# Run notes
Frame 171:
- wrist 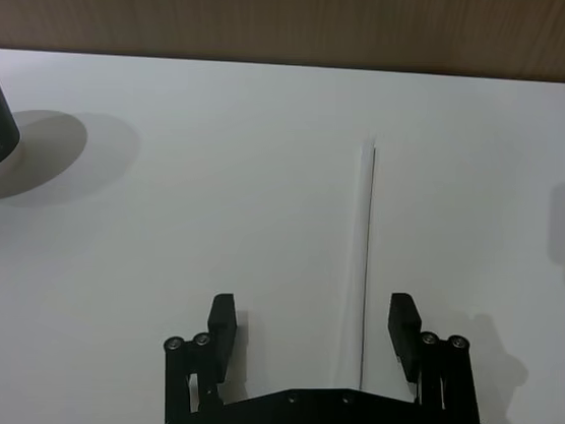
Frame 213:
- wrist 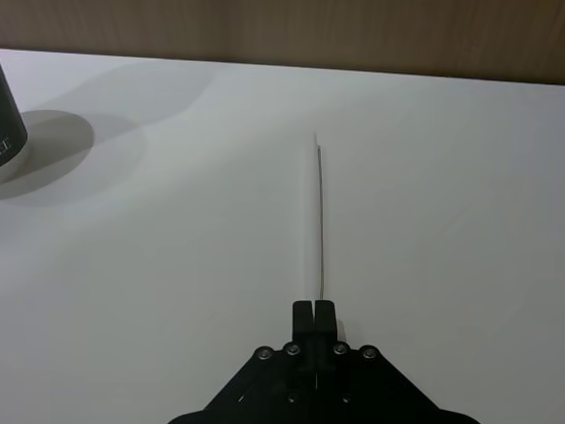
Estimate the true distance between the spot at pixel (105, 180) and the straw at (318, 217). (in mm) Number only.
133
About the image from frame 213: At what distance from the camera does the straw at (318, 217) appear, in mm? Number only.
227
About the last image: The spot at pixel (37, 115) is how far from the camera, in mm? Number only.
298
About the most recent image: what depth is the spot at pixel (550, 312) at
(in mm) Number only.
185
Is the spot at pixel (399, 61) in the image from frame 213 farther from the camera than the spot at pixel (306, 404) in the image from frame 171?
Yes.
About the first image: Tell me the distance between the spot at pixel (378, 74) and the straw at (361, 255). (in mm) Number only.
196
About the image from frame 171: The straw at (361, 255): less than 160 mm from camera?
No.
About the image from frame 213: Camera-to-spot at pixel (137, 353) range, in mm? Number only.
169
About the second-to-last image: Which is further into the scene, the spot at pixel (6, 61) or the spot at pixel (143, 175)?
spot at pixel (6, 61)
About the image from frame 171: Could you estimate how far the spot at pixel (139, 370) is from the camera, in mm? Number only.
164
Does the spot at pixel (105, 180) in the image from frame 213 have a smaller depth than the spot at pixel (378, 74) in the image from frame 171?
Yes.
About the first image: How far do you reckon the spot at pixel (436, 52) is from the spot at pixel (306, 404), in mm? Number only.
311
